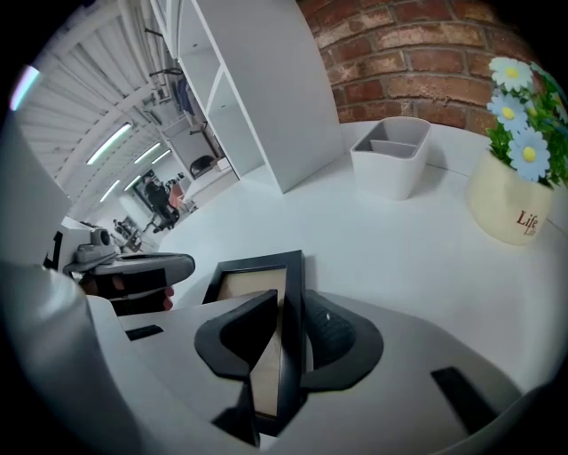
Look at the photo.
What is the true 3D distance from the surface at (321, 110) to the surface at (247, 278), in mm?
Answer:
about 342 millimetres
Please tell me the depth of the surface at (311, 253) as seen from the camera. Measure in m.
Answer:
about 0.138 metres
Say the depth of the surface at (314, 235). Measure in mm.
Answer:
about 154 millimetres
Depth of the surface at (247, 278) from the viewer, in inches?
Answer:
about 5.3 inches
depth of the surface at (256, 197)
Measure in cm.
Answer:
about 29.1 centimetres
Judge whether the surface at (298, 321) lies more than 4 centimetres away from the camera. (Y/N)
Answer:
Y
